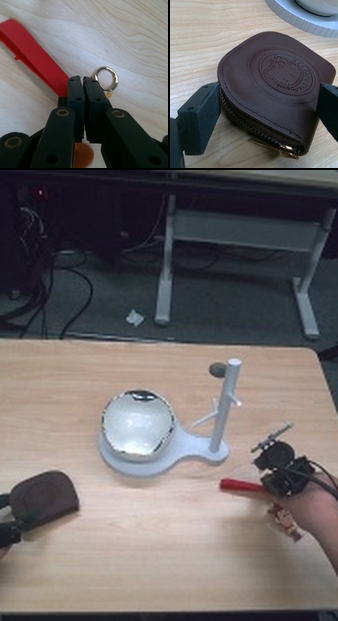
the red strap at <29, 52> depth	10.0 cm
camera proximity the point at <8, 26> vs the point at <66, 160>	The point at <66, 160>
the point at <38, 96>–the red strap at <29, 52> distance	4.3 cm
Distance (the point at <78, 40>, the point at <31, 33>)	4.2 cm
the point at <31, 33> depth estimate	12.7 cm
